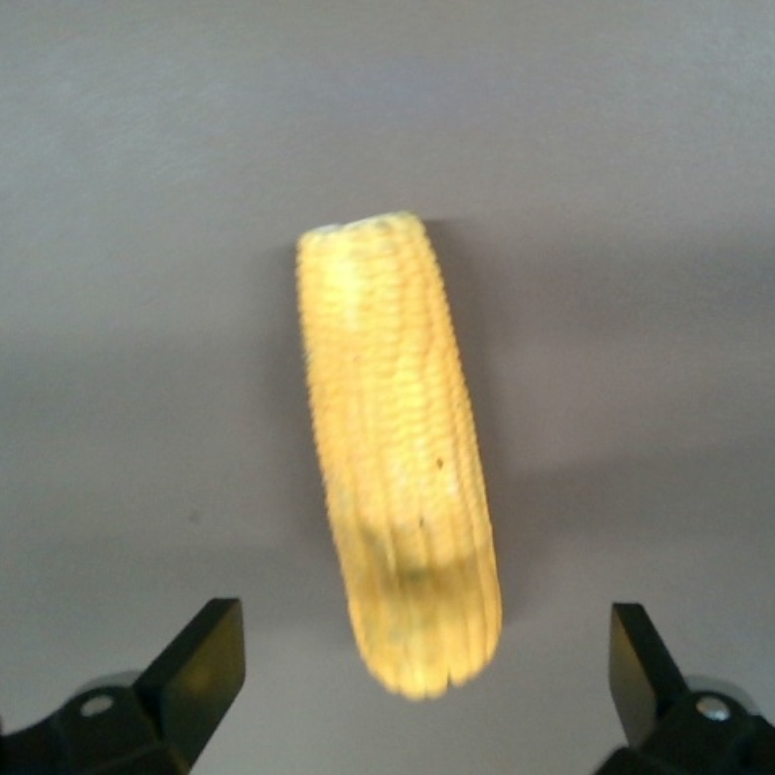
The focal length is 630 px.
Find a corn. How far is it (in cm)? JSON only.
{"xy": [393, 418], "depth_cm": 17.5}
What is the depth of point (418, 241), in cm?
17.4
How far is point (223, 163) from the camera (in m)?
0.194
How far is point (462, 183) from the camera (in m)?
0.200
